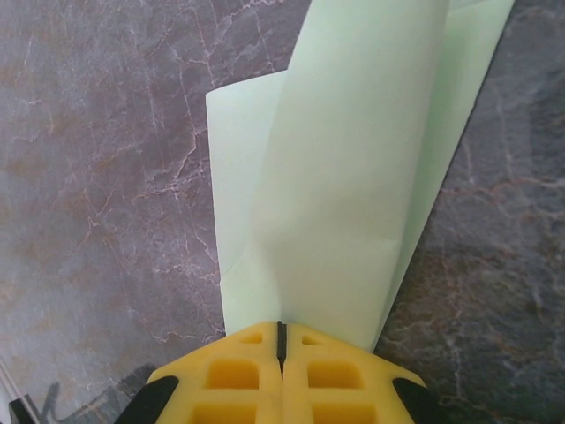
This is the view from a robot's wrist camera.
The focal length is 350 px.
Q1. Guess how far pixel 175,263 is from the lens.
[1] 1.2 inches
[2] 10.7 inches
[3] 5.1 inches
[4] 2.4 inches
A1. [3]

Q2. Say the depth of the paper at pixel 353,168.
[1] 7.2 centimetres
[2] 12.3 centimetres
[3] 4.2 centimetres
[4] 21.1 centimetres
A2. [1]

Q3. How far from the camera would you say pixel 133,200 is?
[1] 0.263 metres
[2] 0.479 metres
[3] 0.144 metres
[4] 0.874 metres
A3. [3]

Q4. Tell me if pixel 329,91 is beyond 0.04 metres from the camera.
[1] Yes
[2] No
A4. [1]

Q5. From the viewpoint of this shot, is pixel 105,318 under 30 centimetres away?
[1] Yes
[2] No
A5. [1]

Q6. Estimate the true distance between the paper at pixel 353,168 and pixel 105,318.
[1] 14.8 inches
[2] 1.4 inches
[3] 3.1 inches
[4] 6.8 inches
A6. [4]

